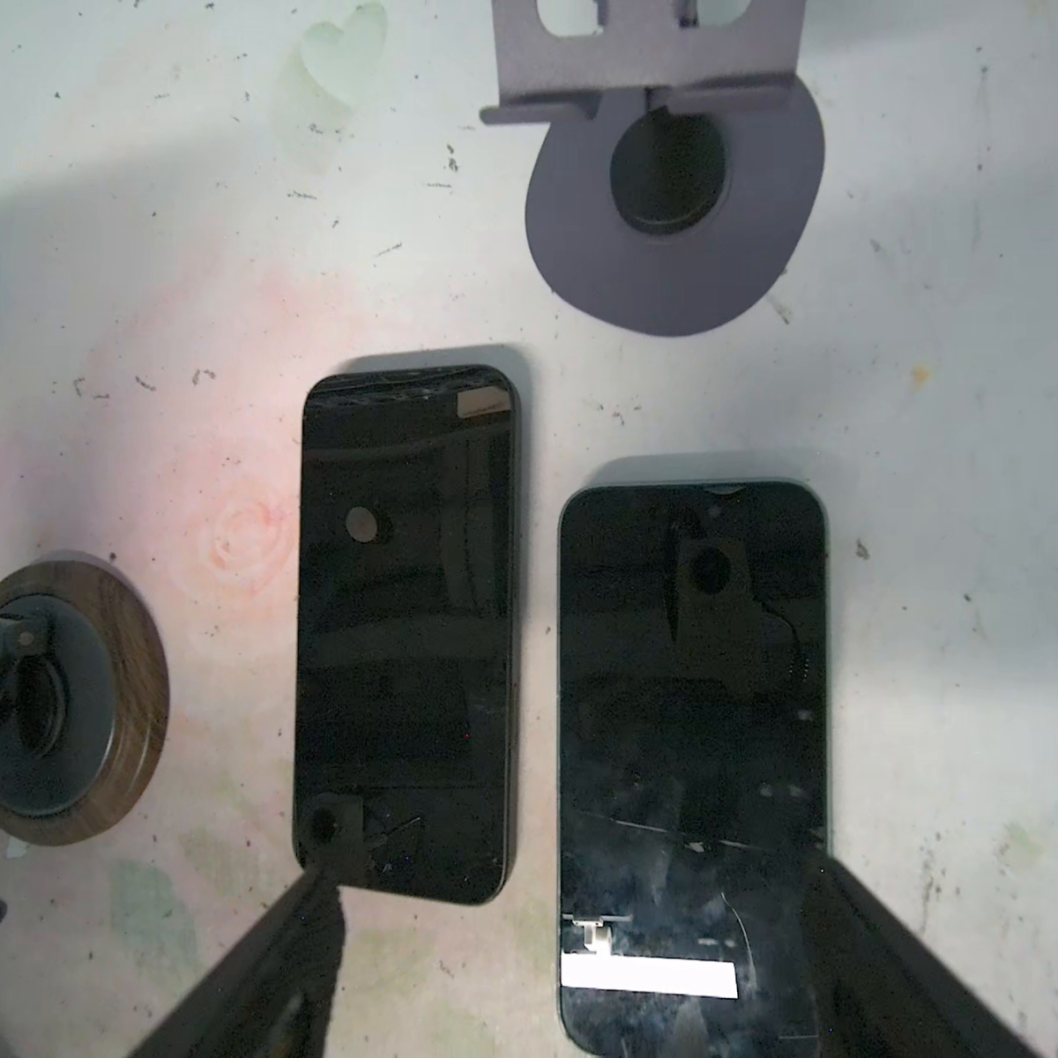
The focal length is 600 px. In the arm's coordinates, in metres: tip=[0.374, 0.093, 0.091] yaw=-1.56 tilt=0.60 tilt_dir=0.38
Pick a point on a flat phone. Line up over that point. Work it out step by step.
Flat phone: at (692, 696)
Going straight down, the gripper lands at: (622, 769)
Error right in the image ≈ 0.020 m
Error up in the image ≈ 0.020 m
Image right, in the arm's axes = (cos(yaw), sin(yaw)) = (cos(-1.56), sin(-1.56)) = (0.011, -1.000)
Image up, in the arm's axes = (-sin(yaw), cos(yaw)) = (1.000, 0.011)
Move = error right * image right + error up * image up = 0.020 * (0.011, -1.000) + 0.020 * (1.000, 0.011) = (0.020, -0.020) m
Goal = tip + move = (0.374, 0.093) + (0.020, -0.020) = (0.394, 0.073) m
Distance to move = sqrt(0.020^2 + (-0.020)^2) = 0.028 m
Lined up to begin with (within 0.02 m)? 0.028 >= 0.02, so no
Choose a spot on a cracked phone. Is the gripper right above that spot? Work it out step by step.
Cracked phone: at (404, 633)
Going straight down, the gripper lands at: (622, 769)
Error right in the image ≈ -0.066 m
Error up in the image ≈ 0.034 m
Image right, in the arm's axes = (cos(yaw), sin(yaw)) = (cos(-1.56), sin(-1.56)) = (0.011, -1.000)
Image up, in the arm's axes = (-sin(yaw), cos(yaw)) = (1.000, 0.011)
Move = error right * image right + error up * image up = -0.066 * (0.011, -1.000) + 0.034 * (1.000, 0.011) = (0.033, 0.066) m
Goal = tip + move = (0.374, 0.093) + (0.033, 0.066) = (0.407, 0.159) m
Distance to move = sqrt(0.033^2 + 0.066^2) = 0.074 m
Lined up (within 0.02 m)? 0.074 >= 0.02, so no
